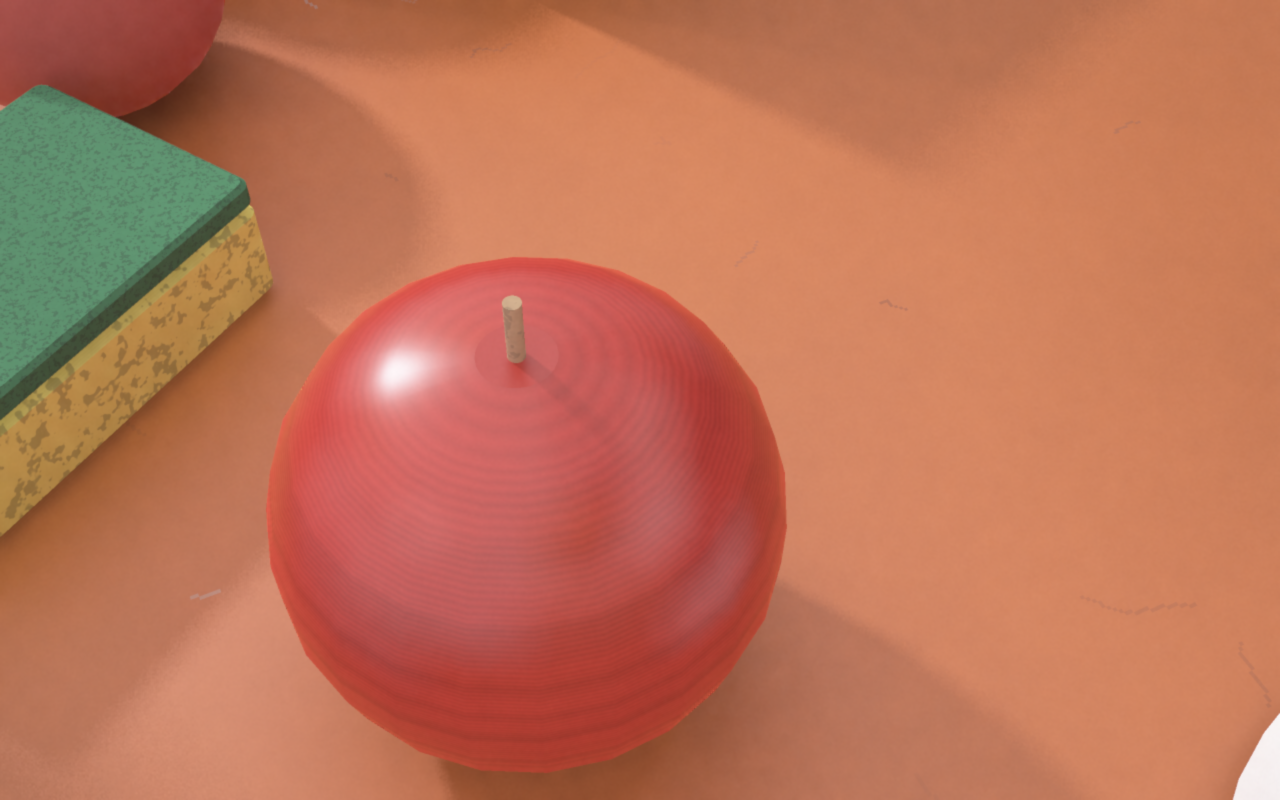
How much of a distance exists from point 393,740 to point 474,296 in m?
0.078

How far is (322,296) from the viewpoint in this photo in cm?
28.8

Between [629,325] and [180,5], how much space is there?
0.516 feet

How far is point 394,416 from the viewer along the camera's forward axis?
0.182 m

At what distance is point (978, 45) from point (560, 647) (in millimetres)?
222

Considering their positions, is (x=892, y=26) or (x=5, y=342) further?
(x=892, y=26)

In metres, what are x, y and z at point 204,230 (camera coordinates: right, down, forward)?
(-0.081, -0.031, 0.261)

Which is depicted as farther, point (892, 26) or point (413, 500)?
point (892, 26)

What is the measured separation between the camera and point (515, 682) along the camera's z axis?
17.9cm

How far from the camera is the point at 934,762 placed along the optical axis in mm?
225

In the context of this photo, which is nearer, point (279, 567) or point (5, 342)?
point (279, 567)

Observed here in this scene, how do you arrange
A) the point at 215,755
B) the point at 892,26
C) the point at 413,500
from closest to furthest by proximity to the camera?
the point at 413,500 < the point at 215,755 < the point at 892,26

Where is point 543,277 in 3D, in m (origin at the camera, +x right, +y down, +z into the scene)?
(-0.014, -0.017, 0.197)

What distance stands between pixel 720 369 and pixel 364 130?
0.154 meters

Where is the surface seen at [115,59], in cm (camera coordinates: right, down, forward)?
(-10.8, -7.0, 29.0)

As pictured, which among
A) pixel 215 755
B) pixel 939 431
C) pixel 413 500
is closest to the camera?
pixel 413 500

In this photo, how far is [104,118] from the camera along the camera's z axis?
27.7 cm

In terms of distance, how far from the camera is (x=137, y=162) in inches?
10.60

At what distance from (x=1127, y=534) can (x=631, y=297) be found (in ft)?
0.365

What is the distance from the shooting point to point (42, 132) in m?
0.274

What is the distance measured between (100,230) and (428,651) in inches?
4.86

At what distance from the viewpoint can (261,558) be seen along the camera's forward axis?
0.814 feet

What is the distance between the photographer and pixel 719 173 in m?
0.312
